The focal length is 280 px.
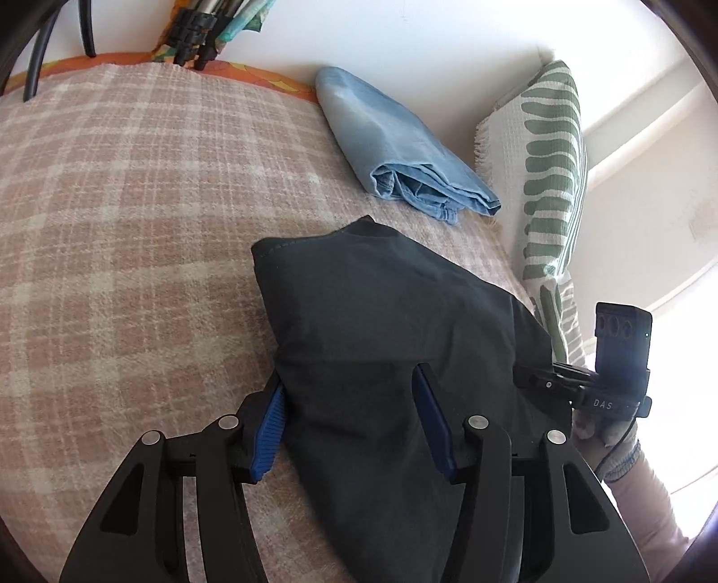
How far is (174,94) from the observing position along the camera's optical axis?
17.5 centimetres

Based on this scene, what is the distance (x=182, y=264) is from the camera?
13.2 cm

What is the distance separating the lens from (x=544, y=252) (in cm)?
42.7

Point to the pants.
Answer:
(386,323)

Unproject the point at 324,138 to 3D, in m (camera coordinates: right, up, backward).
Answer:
(-0.035, 0.191, -0.290)

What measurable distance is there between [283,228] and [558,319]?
486 mm

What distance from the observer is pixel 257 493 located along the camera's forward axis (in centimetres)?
9.3

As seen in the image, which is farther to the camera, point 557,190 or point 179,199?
point 557,190

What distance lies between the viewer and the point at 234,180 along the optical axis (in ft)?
0.60

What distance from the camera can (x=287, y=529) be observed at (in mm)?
90

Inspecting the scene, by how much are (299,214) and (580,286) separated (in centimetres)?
127.4

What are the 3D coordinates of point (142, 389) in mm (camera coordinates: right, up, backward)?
(-96, -42, -92)

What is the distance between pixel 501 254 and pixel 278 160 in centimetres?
41.7

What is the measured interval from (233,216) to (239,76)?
0.28m

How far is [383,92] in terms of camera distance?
413mm

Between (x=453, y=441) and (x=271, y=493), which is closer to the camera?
(x=453, y=441)

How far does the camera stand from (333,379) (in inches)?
5.22

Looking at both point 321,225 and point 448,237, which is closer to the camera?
point 321,225
